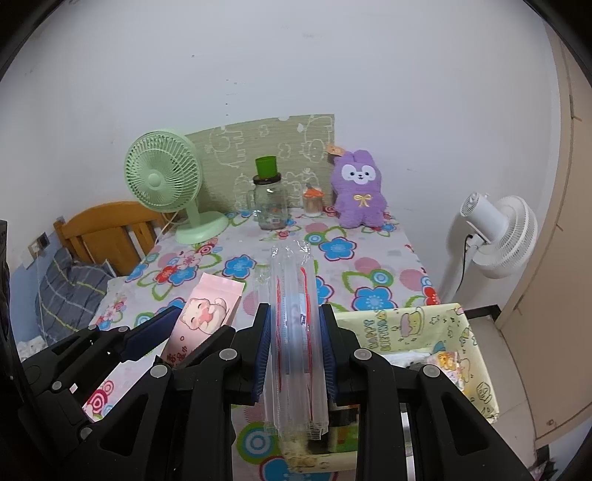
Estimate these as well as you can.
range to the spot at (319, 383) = 9 centimetres.
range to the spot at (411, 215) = 69 centimetres.
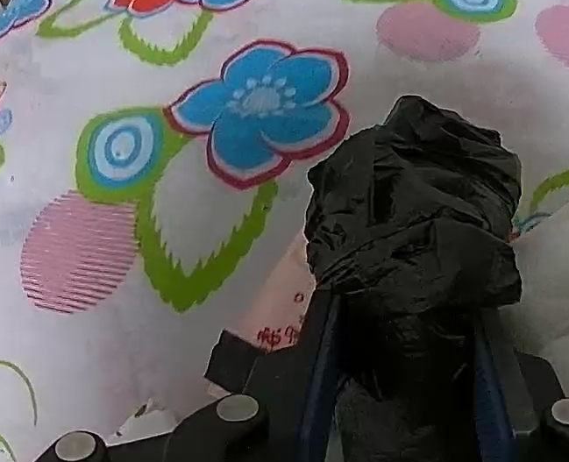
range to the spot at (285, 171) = 22 centimetres.
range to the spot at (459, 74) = 23 centimetres.
